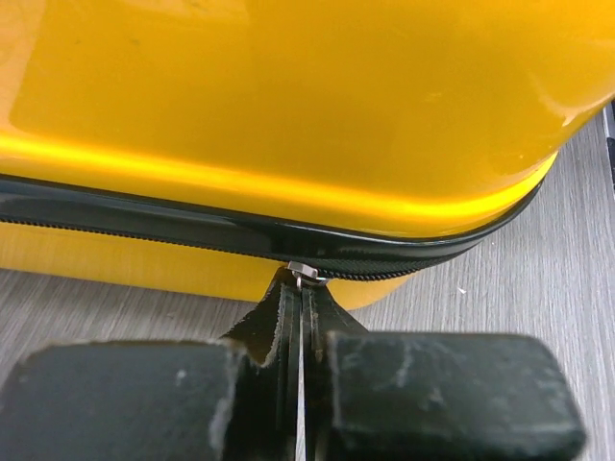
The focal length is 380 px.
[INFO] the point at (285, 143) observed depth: 8.7 centimeters.
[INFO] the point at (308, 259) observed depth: 11.1 centimeters.
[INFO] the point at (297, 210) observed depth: 9.9 centimeters.
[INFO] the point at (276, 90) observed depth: 7.6 centimeters.
